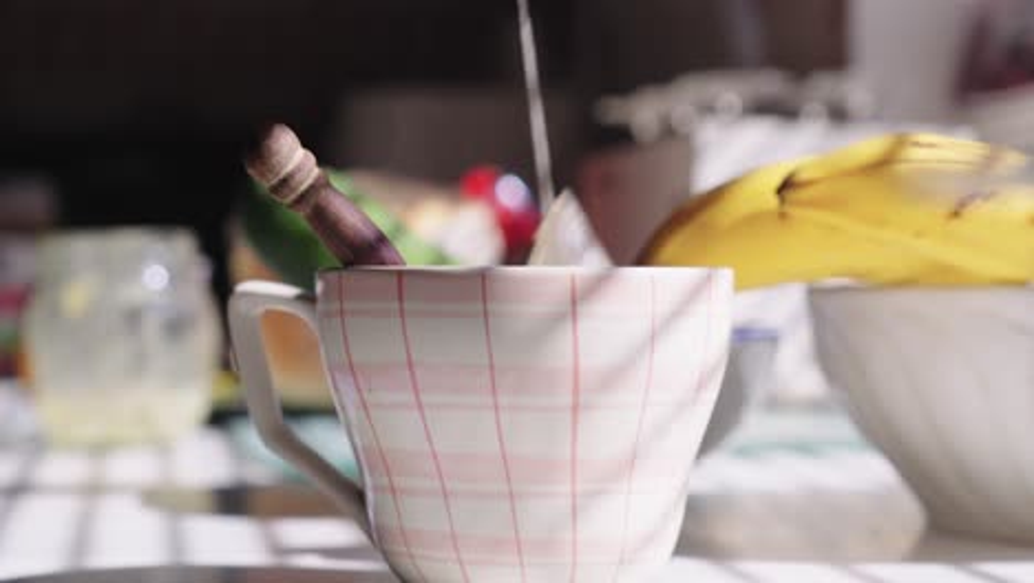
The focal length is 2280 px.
[INFO] shallower of the glass jar and the mug handle at (268, 398): The mug handle.
[INFO] further back: the wooden muddler handle at (317, 199) or pixel (626, 191): Pixel (626, 191).
[INFO] pixel (977, 405) z-depth: 662 mm.
[INFO] lens-to-pixel (710, 144) distance: 1111 mm.
[INFO] distance from camera to pixel (586, 414): 539 mm.
[INFO] dist pixel (626, 191) to the glass jar at (122, 336): 310 mm.
